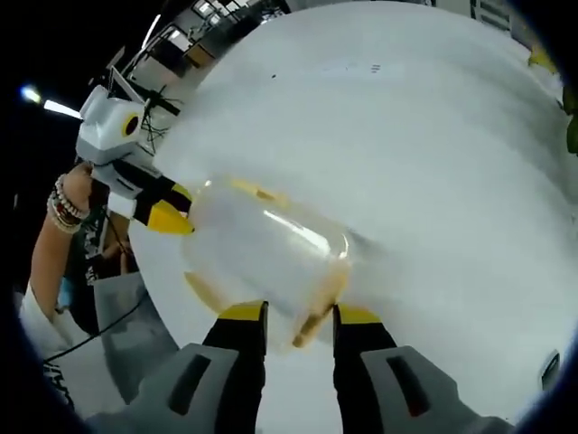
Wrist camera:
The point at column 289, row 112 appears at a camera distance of 26.5cm.
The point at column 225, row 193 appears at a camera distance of 20.3cm.
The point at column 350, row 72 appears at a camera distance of 23.2cm.
